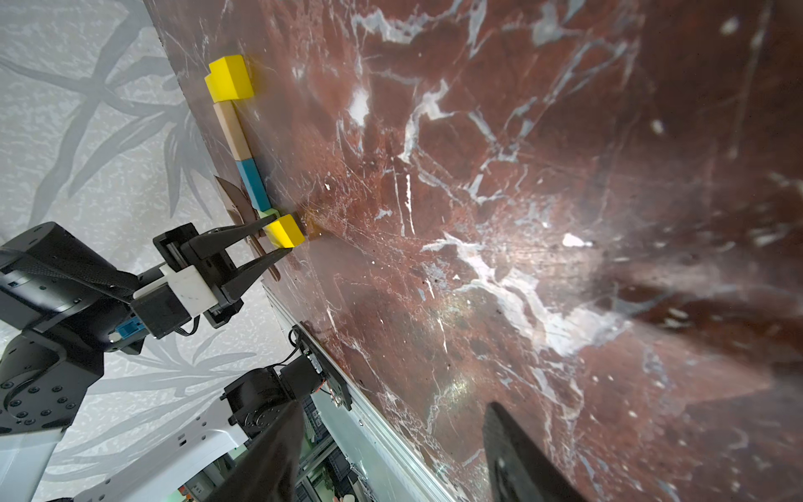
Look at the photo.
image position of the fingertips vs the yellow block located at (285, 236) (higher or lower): lower
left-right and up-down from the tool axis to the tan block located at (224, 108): 189 mm left, 81 mm up
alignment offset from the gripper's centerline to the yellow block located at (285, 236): 116 mm left, 32 mm down
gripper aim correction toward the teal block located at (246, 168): 178 mm left, 20 mm up
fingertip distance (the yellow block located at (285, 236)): 245 mm
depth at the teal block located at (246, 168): 340 mm
